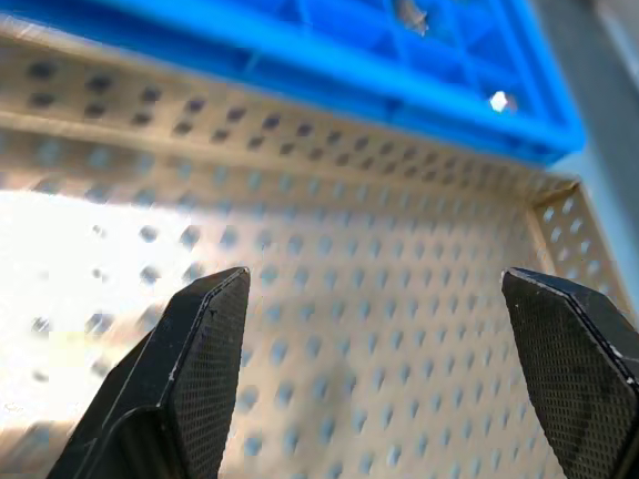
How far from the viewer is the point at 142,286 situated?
0.465ft

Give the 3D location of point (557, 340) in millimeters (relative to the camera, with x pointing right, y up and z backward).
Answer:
(43, -18, -77)

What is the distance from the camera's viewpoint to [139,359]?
0.065m

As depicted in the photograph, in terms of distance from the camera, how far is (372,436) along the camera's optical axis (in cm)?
16.4

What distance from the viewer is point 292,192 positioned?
0.623 feet

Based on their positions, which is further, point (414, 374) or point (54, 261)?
point (414, 374)

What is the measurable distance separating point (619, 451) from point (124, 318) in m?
0.127

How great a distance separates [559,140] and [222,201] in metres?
0.187

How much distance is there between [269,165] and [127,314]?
0.275ft

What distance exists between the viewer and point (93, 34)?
4.70 inches

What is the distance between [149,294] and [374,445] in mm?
99

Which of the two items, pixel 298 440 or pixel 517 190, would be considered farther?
pixel 517 190

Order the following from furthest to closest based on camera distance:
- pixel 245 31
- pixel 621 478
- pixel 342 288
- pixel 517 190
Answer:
pixel 517 190 → pixel 342 288 → pixel 245 31 → pixel 621 478

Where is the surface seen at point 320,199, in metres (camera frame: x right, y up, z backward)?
(0.001, 0.018, -0.196)

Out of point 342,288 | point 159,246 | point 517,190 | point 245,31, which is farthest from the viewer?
point 517,190

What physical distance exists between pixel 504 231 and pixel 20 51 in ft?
0.815

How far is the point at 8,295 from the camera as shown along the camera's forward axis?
121 mm

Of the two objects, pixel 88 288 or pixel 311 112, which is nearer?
pixel 88 288

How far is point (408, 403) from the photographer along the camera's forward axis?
18.0 cm

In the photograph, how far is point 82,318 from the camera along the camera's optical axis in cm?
12.9

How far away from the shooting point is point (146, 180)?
0.513 ft

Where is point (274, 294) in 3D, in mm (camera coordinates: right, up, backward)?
(-17, -21, -166)
